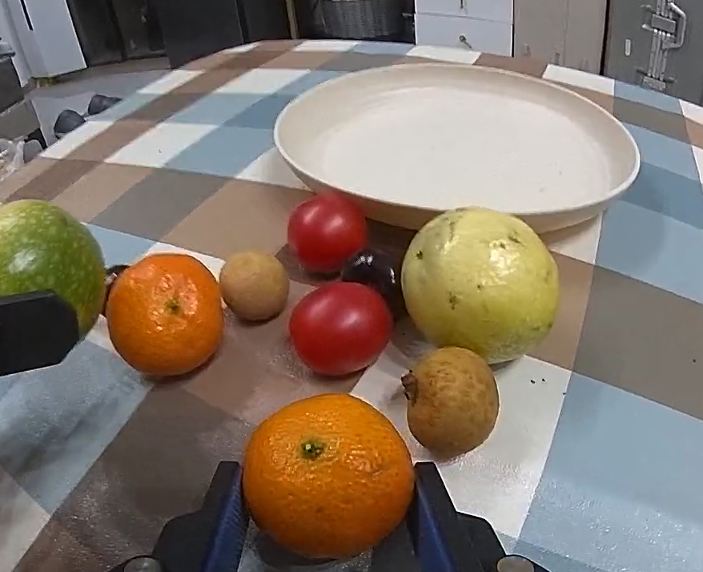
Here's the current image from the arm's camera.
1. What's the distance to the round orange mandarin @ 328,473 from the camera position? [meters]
0.107 meters.
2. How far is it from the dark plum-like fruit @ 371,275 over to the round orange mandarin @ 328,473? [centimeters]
10.3 centimeters.
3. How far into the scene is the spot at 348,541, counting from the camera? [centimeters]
10.6 centimeters.
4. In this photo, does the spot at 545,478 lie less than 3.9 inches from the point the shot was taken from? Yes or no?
No.
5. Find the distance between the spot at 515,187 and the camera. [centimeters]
28.1 centimeters.
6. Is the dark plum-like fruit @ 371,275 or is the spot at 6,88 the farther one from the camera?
The spot at 6,88.
